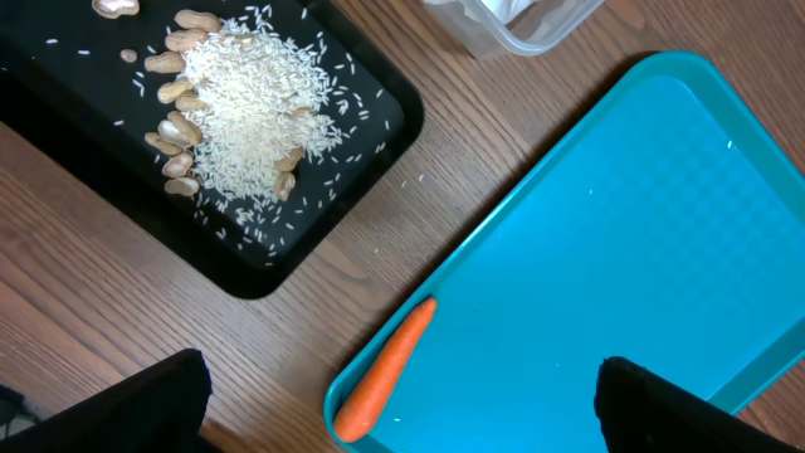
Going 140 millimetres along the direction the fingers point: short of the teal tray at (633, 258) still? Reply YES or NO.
YES
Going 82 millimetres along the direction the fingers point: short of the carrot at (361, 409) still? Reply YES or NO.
YES
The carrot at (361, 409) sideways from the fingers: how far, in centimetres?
Left: 3.3 centimetres
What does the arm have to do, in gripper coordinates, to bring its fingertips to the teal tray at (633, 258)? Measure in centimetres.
Right: 19.3 centimetres, then down: 10.1 centimetres, then forward: 22.4 centimetres
